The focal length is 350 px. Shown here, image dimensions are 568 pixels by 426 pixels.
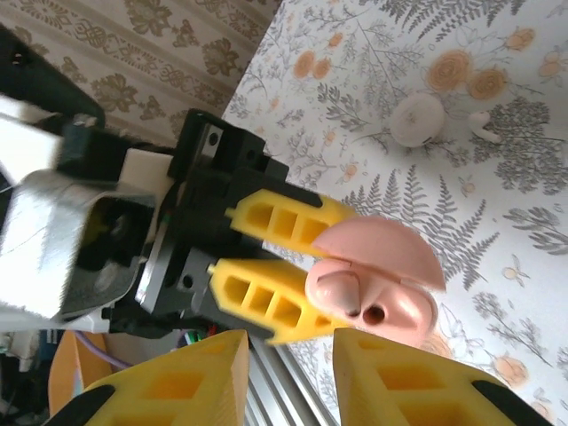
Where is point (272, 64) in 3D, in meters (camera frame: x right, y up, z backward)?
(-0.021, 0.231, -0.537)

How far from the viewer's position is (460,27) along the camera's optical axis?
0.319 m

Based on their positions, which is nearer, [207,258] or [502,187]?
[207,258]

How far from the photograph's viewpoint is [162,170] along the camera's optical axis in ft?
0.524

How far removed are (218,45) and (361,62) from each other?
0.336 meters

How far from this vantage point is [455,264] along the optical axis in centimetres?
27.6

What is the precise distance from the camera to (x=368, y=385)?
0.062m

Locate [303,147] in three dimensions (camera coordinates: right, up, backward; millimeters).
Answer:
(21, 83, -442)

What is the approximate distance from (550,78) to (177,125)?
58.4cm

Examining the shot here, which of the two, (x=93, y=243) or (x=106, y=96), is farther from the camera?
(x=106, y=96)

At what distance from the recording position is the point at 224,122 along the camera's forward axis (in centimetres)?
16.6

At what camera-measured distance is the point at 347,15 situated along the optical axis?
43.7 centimetres

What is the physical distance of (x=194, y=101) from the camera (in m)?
0.661

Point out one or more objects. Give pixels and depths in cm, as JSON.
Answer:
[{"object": "empty socket", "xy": [372, 312], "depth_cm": 12.6}]

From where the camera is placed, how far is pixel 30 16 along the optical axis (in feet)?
1.595

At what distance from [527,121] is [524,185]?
0.051 m

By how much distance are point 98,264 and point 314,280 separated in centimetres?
7.4

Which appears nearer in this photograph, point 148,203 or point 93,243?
point 93,243
